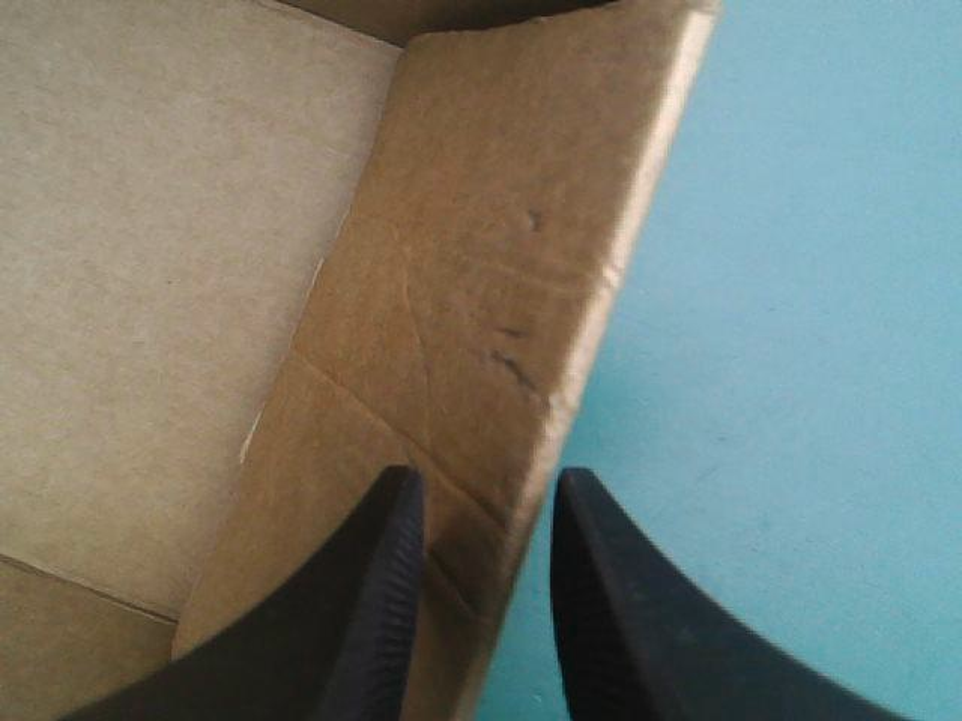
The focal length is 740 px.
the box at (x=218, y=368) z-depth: 8.4 in
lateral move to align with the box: Left 3.0 in
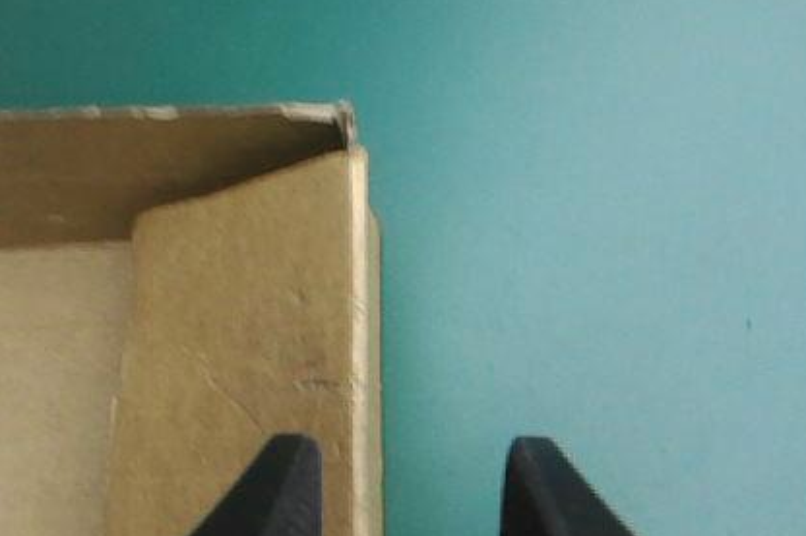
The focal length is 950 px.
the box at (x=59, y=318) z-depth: 14.2 in
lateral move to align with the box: Left 5.1 in
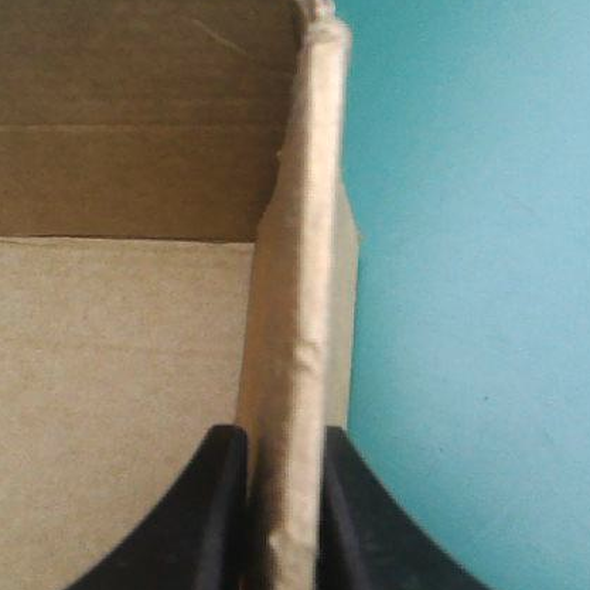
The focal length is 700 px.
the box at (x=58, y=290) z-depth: 7.9 in
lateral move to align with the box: Left 2.4 in
